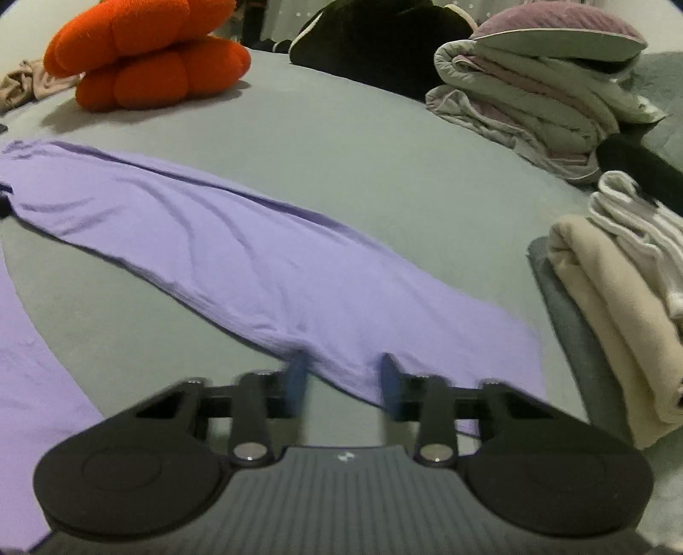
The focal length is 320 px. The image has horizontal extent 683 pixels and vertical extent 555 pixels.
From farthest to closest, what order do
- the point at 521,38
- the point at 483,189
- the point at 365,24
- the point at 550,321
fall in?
the point at 365,24 → the point at 521,38 → the point at 483,189 → the point at 550,321

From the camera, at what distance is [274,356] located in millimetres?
166

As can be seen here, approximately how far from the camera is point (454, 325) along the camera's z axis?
20.3 cm

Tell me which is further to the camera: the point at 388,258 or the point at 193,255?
the point at 388,258

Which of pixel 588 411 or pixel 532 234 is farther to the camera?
pixel 532 234

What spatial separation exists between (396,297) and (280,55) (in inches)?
50.72

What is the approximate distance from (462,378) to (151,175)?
31.8 centimetres

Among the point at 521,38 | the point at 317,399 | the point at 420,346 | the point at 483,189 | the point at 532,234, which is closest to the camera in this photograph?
the point at 317,399

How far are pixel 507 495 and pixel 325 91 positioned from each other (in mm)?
769

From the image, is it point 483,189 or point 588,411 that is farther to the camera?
point 483,189

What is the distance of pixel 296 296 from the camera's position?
192 mm

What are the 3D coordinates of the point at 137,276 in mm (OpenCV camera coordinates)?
(-137, -4, 180)

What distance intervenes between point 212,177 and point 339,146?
0.18m

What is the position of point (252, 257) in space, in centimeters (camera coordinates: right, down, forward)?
(-6.2, -1.8, 20.8)

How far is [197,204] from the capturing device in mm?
238

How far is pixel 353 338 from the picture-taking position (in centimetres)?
18.1

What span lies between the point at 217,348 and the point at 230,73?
0.53 meters

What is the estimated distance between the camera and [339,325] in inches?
7.28

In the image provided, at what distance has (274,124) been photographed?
0.41 meters

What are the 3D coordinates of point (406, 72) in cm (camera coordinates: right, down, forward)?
(18.2, -61.0, 76.2)

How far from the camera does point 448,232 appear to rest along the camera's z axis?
0.28 m

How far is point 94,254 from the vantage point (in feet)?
0.59

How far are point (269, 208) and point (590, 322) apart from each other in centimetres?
26.1
